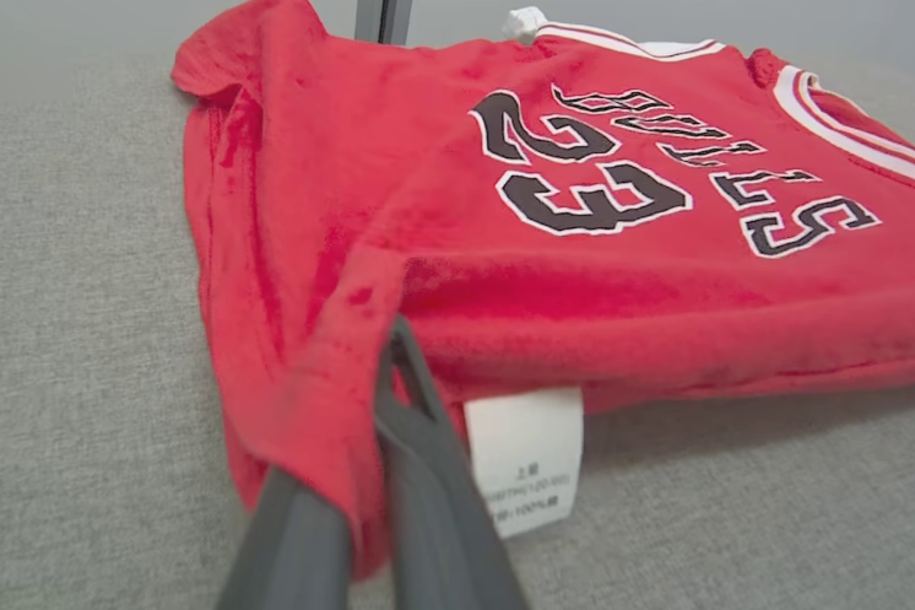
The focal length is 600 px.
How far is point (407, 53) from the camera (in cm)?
34.1
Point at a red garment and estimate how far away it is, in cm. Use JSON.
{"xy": [644, 228], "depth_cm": 23.3}
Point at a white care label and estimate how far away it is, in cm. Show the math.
Location: (524, 427)
Edge pixels: (521, 394), (539, 525)
Size in the image = √((539 - 521)² + (525 - 394)²) = 132 px
Actual size ≈ 2.8 cm
Distance = focal length × actual size / size in the image = 600 × 2.8 / 132 = 12.7 cm
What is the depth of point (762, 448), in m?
0.173
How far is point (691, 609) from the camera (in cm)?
14.0
